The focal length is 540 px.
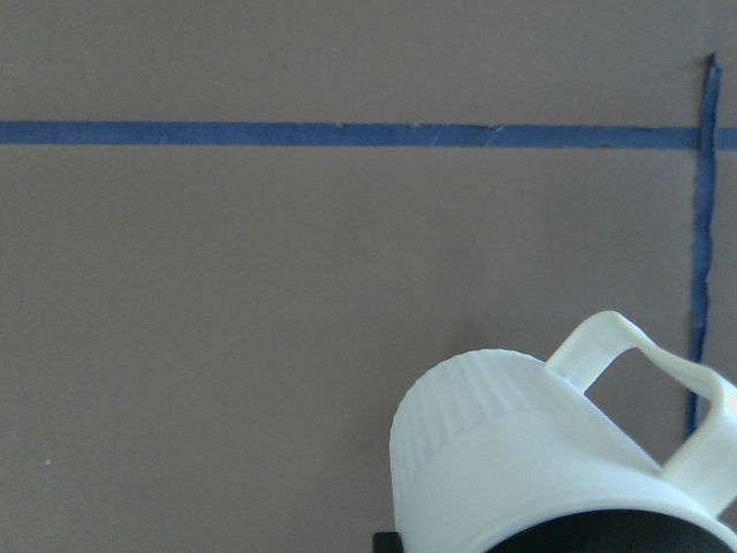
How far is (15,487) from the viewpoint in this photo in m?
0.234

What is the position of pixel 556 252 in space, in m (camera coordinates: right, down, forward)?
(0.085, -0.012, 0.242)

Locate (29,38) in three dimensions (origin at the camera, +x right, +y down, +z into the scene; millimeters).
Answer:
(-144, -102, 225)

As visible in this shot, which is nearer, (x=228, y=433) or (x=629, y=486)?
(x=629, y=486)

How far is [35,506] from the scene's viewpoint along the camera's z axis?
0.235m

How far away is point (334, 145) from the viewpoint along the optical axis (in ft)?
0.769

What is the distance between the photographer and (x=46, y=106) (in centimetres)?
22.7

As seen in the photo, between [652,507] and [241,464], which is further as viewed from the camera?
[241,464]

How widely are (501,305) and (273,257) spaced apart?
0.342ft

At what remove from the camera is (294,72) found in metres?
0.232

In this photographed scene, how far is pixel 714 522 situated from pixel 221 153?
21.3 cm

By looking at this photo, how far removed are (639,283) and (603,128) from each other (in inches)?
2.85

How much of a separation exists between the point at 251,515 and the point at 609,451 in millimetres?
166

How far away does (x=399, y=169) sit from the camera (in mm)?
236

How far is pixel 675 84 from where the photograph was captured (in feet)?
0.790

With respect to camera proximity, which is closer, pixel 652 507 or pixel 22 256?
pixel 652 507

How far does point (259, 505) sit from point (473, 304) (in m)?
0.132

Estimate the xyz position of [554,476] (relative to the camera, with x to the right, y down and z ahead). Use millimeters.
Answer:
(40, 42, 115)

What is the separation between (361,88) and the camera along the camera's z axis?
0.234 metres

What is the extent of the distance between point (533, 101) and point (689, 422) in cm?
16.4

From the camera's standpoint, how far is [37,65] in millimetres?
226
